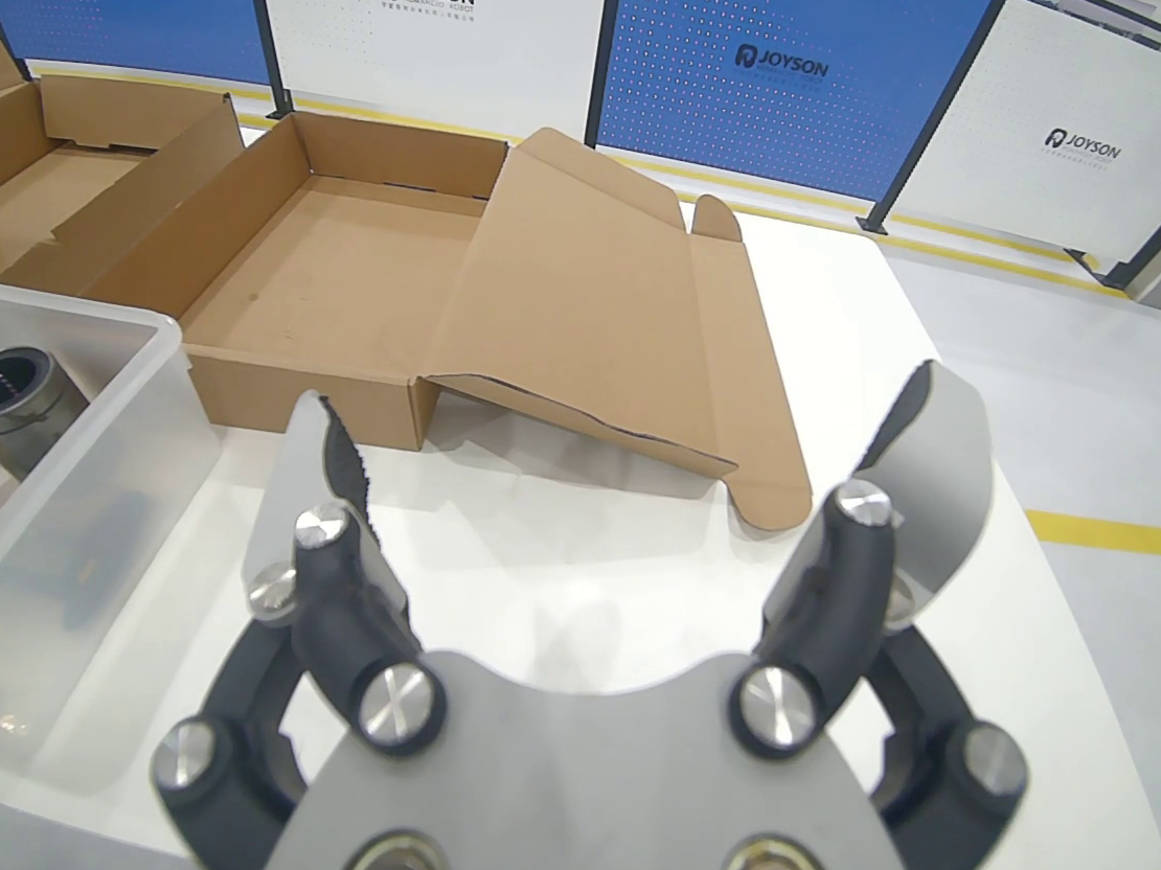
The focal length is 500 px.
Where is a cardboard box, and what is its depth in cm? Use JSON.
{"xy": [344, 261], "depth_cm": 42.6}
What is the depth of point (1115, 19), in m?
1.789
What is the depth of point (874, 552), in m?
0.074
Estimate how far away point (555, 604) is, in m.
0.265
